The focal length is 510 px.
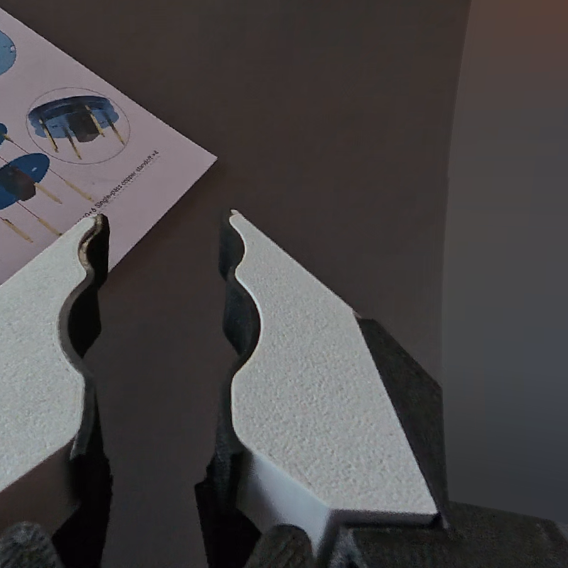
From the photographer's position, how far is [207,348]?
0.191m

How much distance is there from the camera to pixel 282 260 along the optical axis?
4.46 inches

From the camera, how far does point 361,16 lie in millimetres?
340

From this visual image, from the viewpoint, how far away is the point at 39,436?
0.221 feet

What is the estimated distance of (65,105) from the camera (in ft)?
0.700
